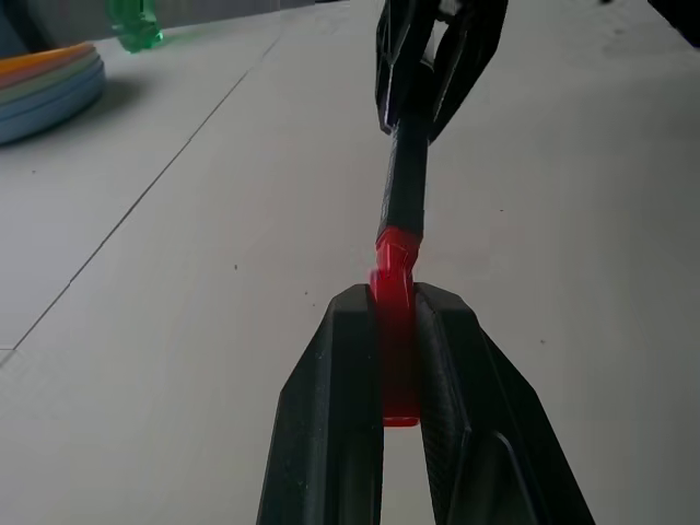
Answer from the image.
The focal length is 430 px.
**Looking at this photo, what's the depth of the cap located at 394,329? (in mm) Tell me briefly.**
The cap located at 394,329 appears at a camera distance of 87 millimetres.

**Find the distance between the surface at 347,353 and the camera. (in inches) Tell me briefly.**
The distance between the lens and the surface at 347,353 is 3 inches.

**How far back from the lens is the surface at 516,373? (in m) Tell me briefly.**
The distance between the lens and the surface at 516,373 is 0.07 metres.

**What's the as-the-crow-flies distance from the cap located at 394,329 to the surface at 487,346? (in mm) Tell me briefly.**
Going straight from the cap located at 394,329 to the surface at 487,346 covers 22 millimetres.

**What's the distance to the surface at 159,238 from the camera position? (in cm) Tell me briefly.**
In camera coordinates, the surface at 159,238 has a depth of 26 centimetres.

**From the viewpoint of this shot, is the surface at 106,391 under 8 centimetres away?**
No

